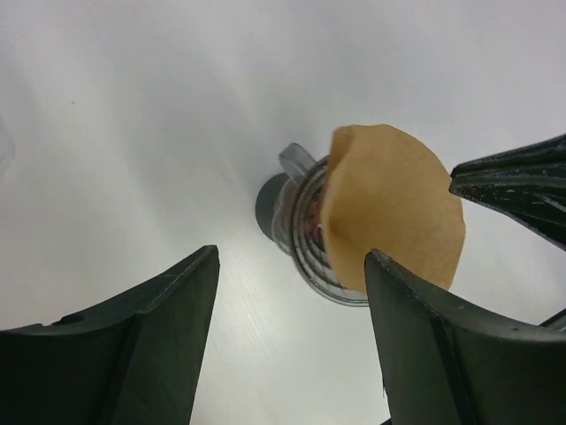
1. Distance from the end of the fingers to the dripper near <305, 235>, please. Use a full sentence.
The Euclidean distance from the gripper fingertips to the dripper near <305, 235> is 7.5 cm.
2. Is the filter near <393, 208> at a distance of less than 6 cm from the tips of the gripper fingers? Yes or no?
no
